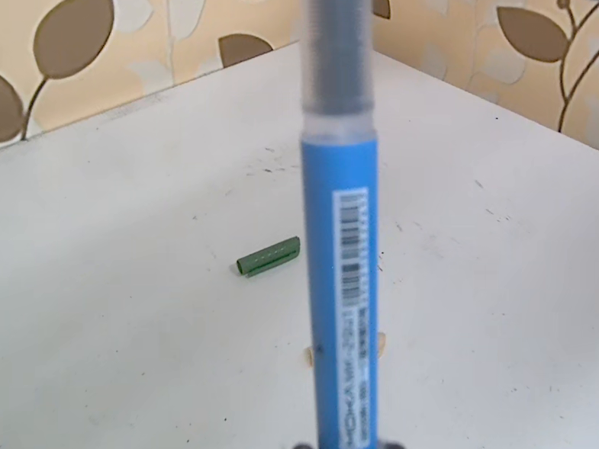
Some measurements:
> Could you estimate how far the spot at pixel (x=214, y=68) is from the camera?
746 mm.
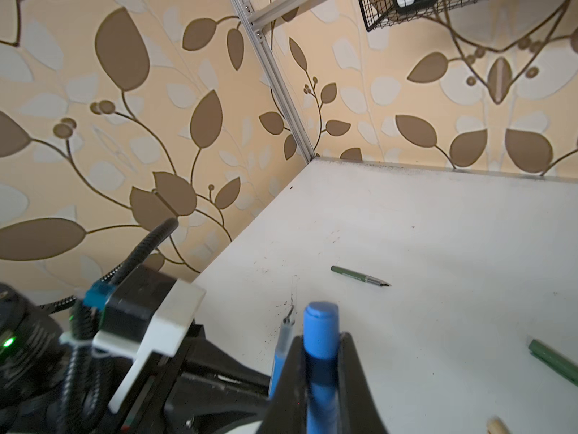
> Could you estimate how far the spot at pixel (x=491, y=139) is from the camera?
447 mm.
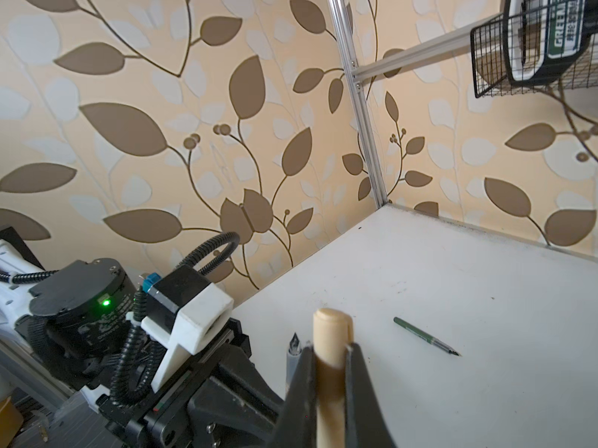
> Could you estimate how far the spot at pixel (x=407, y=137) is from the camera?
705 mm.
